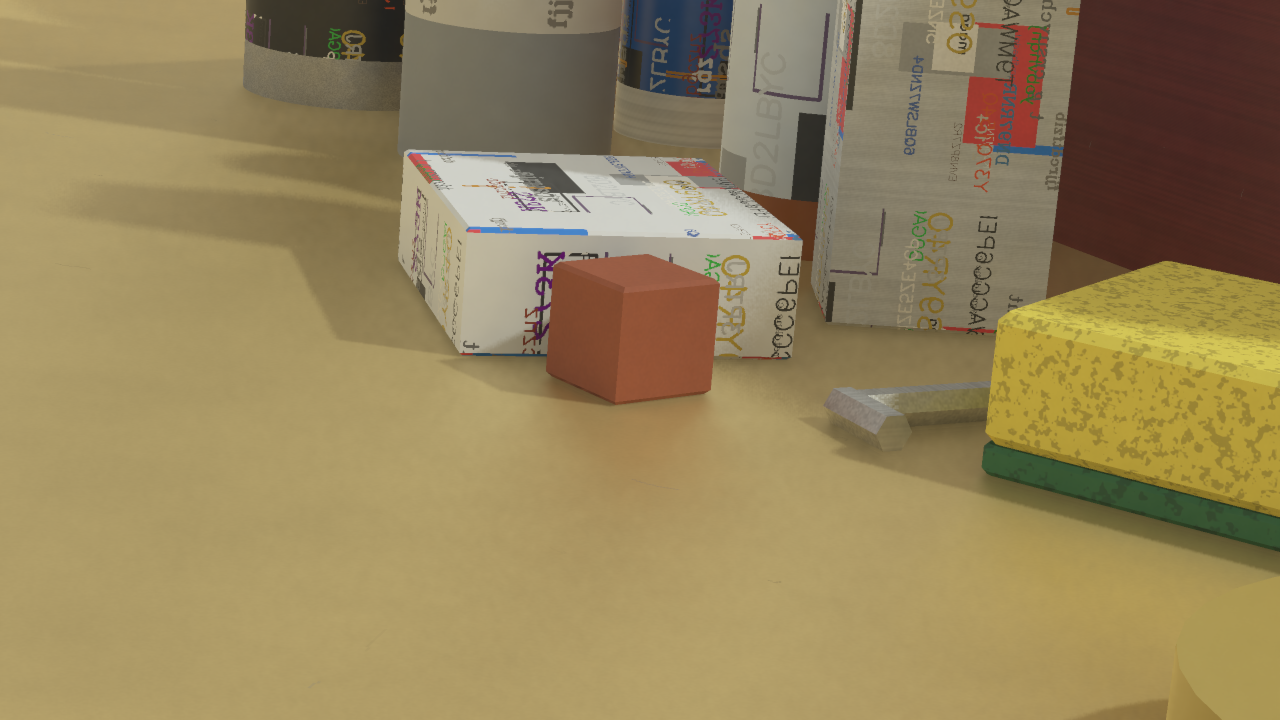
Could you tell me whether the block located at (632, 328) would fit into a gap 2 cm wide?
Nope

